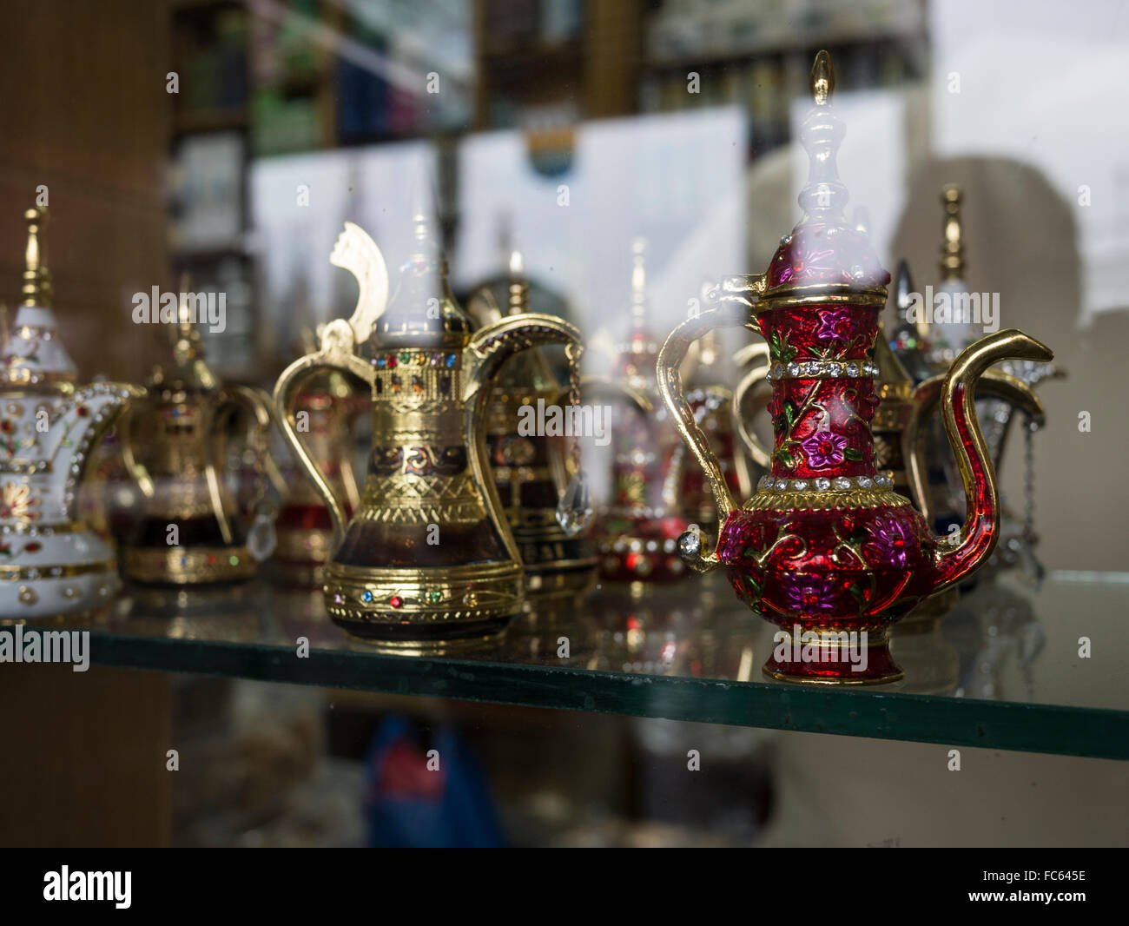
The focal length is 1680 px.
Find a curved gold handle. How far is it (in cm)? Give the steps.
Pixel: (687, 413)
Edges: (693, 319), (704, 569)
Size in pixels = sqrt((704 - 693)^2 + (569 - 319)^2) = 250 px
True size ≈ 5.4 cm
Distance from the camera = focal length * true size / size in pixels = 1680 * 5.4 / 250 = 36.3 cm
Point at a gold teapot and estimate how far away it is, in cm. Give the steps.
Pixel: (417, 453)
Edges: (417, 215), (427, 643)
Size in pixels = sqrt((427 - 417)^2 + (643 - 215)^2) = 428 px
True size ≈ 10.0 cm
Distance from the camera = focal length * true size / size in pixels = 1680 * 10.0 / 428 = 39.3 cm
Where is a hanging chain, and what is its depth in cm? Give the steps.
Pixel: (574, 398)
Edges: (574, 342), (575, 472)
Size in pixels = sqrt((575 - 574)^2 + (472 - 342)^2) = 130 px
True size ≈ 3.0 cm
Distance from the camera = focal length * true size / size in pixels = 1680 * 3.0 / 130 = 38.8 cm
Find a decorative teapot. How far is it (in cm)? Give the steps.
Pixel: (824, 445)
Edges: (820, 52), (847, 680)
Size in pixels = sqrt((847 - 820)^2 + (680 - 52)^2) = 629 px
True size ≈ 12.9 cm
Distance from the camera = focal length * true size / size in pixels = 1680 * 12.9 / 629 = 34.5 cm
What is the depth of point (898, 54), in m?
0.570
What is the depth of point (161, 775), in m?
0.568
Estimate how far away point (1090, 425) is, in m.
0.495
